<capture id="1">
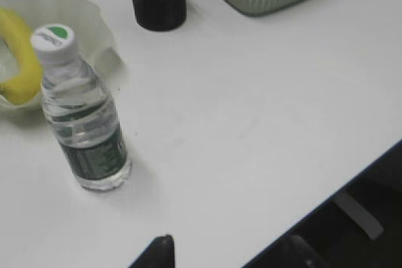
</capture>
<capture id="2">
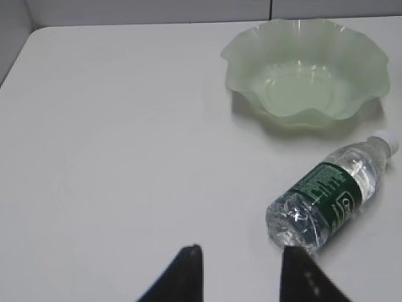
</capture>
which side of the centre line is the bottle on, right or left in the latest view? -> right
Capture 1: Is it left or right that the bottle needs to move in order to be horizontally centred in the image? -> right
